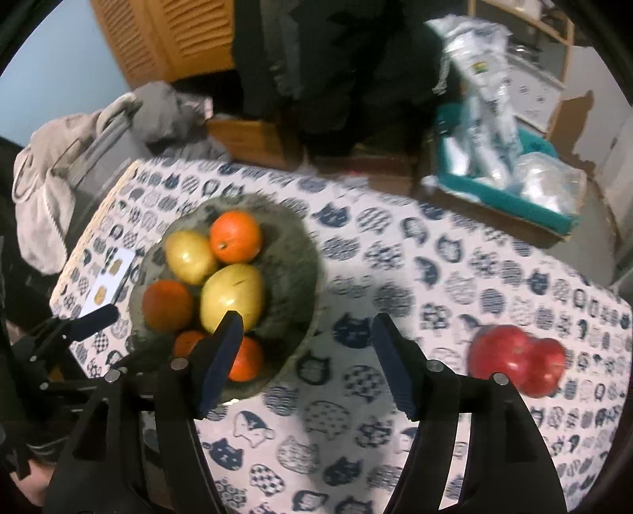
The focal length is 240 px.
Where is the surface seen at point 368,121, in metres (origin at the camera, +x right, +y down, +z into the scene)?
(0.153, -0.327, 0.518)

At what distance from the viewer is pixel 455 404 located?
53 millimetres

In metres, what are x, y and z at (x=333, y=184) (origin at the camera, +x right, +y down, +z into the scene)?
(0.037, -0.096, 0.316)

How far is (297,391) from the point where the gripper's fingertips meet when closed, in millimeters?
120

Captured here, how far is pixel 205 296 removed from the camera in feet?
0.72

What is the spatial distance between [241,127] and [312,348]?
76.9 cm

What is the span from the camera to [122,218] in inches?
15.07

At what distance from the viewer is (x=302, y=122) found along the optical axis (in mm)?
471

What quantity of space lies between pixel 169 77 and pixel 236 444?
103.2 cm

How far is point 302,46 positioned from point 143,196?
0.41 meters

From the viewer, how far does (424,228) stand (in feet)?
0.86

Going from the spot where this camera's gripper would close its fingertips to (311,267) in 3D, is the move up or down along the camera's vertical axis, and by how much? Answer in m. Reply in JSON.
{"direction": "up", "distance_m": 0.026}

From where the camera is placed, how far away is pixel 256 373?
202 millimetres

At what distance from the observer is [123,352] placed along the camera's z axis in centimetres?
25.4

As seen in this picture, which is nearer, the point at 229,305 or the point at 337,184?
the point at 229,305

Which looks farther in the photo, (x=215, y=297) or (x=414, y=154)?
(x=414, y=154)

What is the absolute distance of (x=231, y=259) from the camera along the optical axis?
0.27 metres

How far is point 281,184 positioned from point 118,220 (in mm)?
348

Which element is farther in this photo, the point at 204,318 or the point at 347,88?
the point at 347,88

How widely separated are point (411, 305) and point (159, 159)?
0.53 metres

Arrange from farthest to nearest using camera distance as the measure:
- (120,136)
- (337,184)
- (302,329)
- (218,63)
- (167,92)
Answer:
(167,92) > (218,63) > (120,136) > (337,184) > (302,329)

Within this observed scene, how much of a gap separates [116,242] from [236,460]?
1.346 ft

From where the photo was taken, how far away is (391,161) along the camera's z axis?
643 mm

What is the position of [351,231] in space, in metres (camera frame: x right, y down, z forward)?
(0.053, -0.029, 0.284)

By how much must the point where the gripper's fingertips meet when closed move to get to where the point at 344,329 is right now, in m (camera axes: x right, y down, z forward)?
(0.035, 0.034, 0.094)

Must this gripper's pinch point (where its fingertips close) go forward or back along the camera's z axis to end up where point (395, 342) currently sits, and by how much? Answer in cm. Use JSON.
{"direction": "back", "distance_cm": 4.0}

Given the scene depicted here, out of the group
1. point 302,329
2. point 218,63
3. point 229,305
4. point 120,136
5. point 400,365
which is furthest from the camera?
point 218,63
